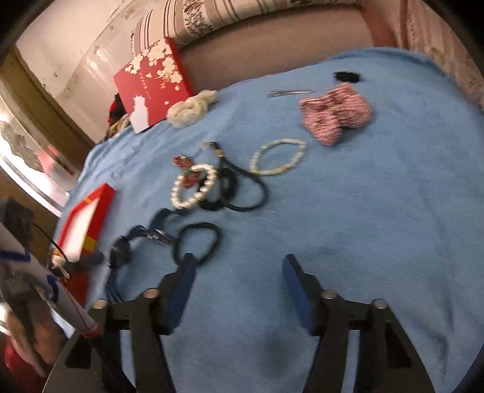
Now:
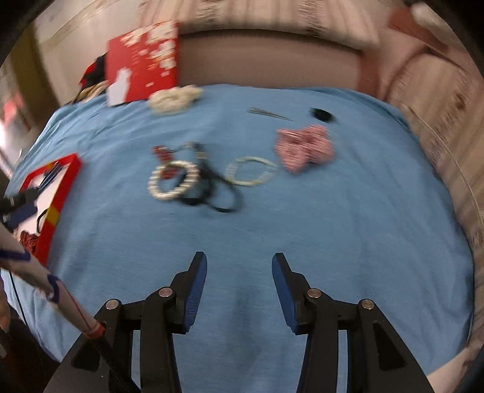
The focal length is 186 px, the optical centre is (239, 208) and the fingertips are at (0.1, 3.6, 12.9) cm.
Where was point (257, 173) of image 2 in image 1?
[286, 156]
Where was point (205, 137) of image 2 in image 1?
[223, 134]
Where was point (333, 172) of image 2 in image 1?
[376, 132]
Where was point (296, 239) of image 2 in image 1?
[343, 227]
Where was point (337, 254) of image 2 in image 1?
[402, 239]
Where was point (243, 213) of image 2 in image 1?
[272, 207]
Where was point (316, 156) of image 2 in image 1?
[351, 117]
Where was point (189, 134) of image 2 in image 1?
[207, 136]
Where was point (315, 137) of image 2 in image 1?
[344, 97]
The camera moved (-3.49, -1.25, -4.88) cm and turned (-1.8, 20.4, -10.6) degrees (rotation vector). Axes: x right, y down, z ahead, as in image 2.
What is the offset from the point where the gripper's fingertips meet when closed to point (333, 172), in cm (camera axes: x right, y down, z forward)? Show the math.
In image 1: (376, 132)
Lens distortion: too large to triangulate
Depth ≈ 24.9 cm
Right of the camera ≈ 14.1 cm
Down from the camera ≈ -5.4 cm
Offset = (right, down, depth) - fingertips = (14.1, -5.4, 24.9) - (0.1, 3.6, 12.9) = (14.0, -9.0, 12.0) cm
Between the fingers? no
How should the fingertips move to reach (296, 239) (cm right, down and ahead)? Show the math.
In image 1: (343, 227)
Lens distortion: too large to triangulate
Depth ≈ 20.0 cm
Right of the camera ≈ 6.5 cm
Down from the camera ≈ 3.6 cm
Offset = (right, down, depth) - fingertips = (6.5, 3.6, 20.0) - (0.1, 3.6, 12.9) = (6.4, 0.0, 7.1) cm
Between the fingers? no
